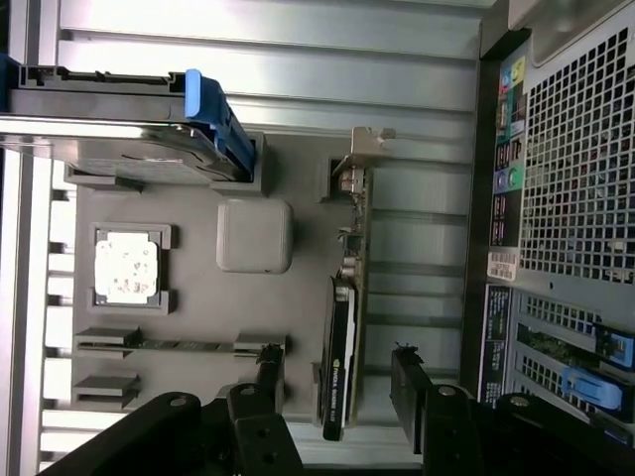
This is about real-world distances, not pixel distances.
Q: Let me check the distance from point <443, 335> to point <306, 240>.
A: ~128 millimeters
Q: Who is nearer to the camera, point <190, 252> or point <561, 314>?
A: point <561, 314>
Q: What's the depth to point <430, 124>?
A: ~296 millimeters
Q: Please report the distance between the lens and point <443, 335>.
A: ~299 millimeters
